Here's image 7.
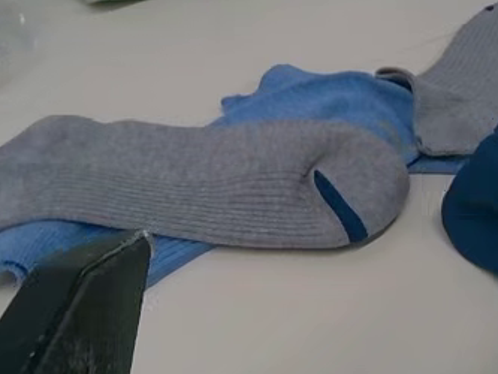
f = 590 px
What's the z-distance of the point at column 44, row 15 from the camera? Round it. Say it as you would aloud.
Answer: forty-four centimetres
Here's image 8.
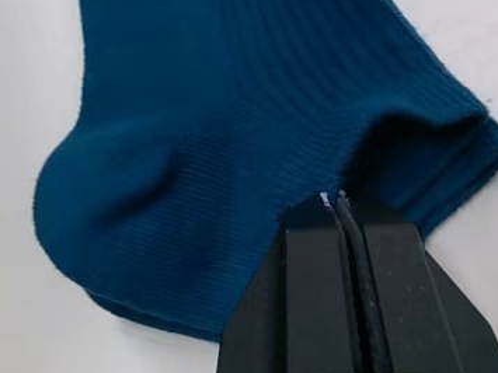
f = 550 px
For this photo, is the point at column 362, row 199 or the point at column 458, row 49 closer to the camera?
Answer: the point at column 362, row 199
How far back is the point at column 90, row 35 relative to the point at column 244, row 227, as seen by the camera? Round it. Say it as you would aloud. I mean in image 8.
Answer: four centimetres
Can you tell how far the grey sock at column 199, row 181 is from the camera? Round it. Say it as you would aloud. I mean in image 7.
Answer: twenty-six centimetres
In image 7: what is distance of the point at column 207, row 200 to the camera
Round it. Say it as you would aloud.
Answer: twenty-five centimetres
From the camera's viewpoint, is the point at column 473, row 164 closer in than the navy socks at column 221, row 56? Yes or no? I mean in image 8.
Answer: yes
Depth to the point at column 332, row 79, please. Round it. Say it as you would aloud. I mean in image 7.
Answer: thirty-two centimetres
